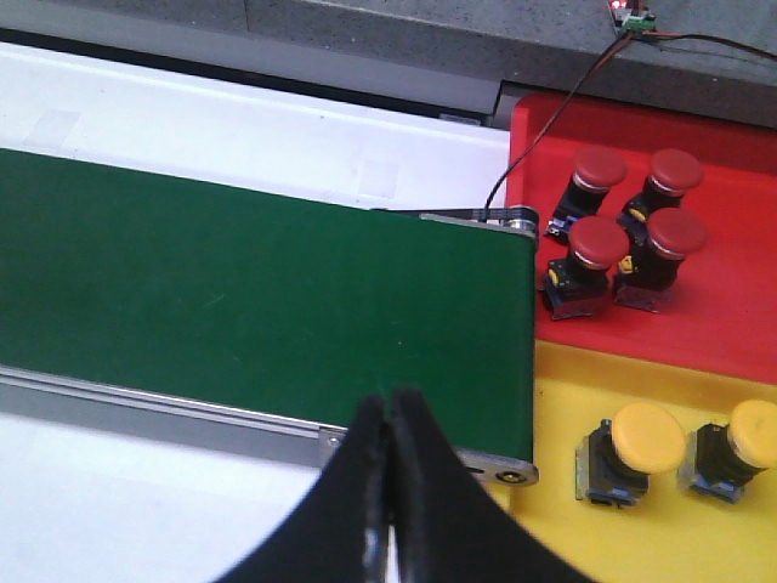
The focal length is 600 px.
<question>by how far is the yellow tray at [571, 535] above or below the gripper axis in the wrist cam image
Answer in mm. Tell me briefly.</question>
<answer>Roughly 189 mm down.</answer>
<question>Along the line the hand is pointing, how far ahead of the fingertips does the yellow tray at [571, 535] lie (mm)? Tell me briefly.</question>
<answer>The yellow tray at [571, 535]: 175 mm.</answer>
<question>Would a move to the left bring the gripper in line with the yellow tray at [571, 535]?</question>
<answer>no</answer>
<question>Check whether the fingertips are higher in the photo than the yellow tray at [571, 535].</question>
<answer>Yes.</answer>
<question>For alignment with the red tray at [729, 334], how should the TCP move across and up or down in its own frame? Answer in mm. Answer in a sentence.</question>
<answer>The gripper should go 242 mm to the right and 119 mm down.</answer>
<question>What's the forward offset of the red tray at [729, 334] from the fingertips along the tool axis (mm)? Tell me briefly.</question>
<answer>295 mm ahead.</answer>
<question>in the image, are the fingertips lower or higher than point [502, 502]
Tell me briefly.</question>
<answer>The fingertips are higher in the image.</answer>
